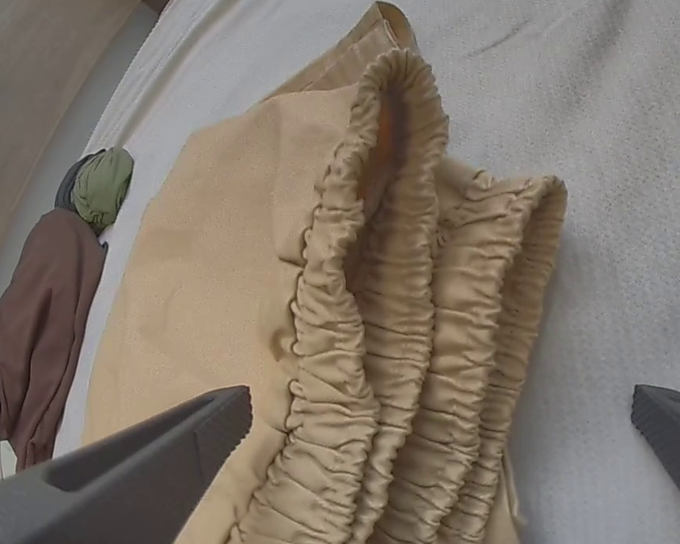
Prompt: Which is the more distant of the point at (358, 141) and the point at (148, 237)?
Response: It's the point at (148, 237).

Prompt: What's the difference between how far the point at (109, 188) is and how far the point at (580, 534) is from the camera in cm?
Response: Depth difference is 39.6 cm.

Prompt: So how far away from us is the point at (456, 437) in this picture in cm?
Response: It's about 9.0 cm away.

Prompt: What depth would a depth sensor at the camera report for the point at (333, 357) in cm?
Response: The point at (333, 357) sits about 9.6 cm away.

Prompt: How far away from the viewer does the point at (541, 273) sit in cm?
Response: 9.4 cm, roughly.

